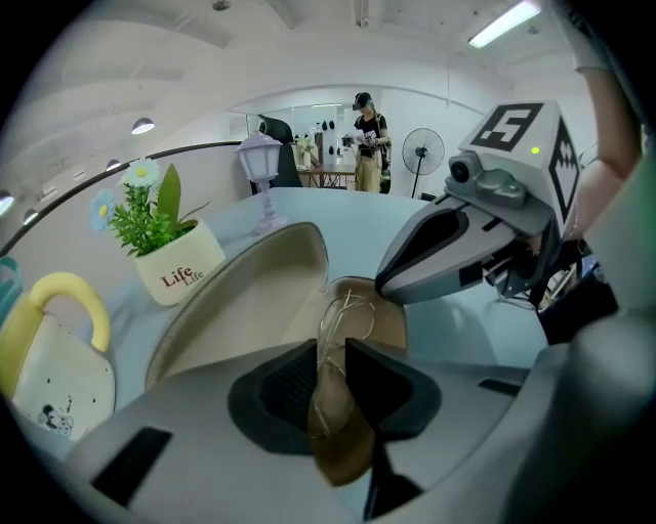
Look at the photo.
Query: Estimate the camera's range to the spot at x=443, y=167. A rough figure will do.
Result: 219 cm
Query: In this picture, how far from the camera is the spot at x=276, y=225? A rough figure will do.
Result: 29 cm
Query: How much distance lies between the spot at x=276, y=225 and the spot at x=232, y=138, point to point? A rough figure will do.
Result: 485 cm
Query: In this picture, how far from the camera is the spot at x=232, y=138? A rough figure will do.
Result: 301 cm
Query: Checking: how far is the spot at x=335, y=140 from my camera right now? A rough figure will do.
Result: 369 cm
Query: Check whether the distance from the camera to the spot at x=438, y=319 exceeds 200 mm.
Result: no
